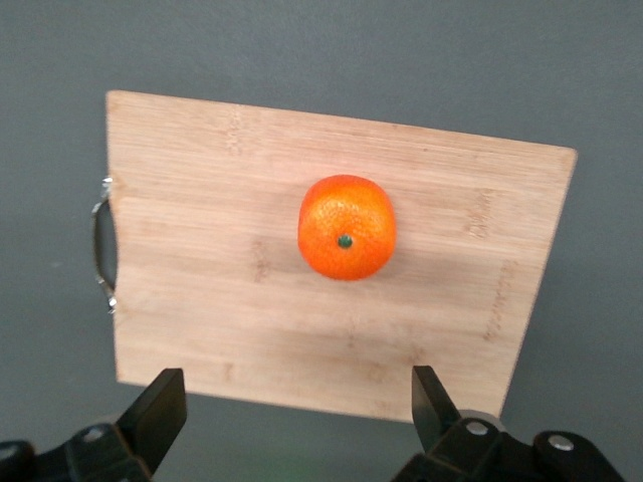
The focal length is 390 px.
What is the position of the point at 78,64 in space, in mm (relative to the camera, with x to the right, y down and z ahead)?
(-177, -130, 279)

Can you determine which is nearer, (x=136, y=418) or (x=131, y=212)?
(x=136, y=418)

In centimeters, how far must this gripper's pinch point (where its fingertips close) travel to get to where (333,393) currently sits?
17.7

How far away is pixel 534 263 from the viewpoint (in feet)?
0.951

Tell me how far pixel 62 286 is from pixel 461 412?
0.349 meters

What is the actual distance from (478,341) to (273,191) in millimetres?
200

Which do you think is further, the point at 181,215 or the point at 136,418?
the point at 181,215

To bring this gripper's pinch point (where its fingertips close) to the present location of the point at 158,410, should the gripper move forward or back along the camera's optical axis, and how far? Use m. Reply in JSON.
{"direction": "back", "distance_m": 0.038}

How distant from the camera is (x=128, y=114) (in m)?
0.276

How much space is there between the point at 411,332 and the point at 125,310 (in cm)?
23.4

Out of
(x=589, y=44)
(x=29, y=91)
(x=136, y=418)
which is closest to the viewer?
(x=136, y=418)

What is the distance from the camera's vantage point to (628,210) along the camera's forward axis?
0.290 metres

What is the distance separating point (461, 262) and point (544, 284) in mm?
75

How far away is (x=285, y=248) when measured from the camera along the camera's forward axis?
296 millimetres

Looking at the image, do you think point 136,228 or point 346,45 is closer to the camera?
point 346,45

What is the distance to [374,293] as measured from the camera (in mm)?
303

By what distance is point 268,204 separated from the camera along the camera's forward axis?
288 millimetres

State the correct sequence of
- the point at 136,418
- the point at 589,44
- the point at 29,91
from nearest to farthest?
1. the point at 136,418
2. the point at 589,44
3. the point at 29,91

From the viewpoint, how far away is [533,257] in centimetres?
28.9

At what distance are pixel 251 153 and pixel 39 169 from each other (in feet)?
0.561

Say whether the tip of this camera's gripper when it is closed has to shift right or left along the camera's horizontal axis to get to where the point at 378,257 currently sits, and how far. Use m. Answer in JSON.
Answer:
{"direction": "right", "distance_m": 0.043}

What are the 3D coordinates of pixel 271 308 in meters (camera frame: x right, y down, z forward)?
(-0.042, 0.051, 0.310)

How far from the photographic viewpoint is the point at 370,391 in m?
0.327

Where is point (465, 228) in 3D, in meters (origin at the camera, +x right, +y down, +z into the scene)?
(0.104, -0.012, 0.285)

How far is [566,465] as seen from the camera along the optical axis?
0.295 feet

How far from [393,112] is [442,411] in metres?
0.218

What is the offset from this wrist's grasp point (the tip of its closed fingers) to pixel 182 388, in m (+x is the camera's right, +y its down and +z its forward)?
(-0.045, -0.007, -0.014)
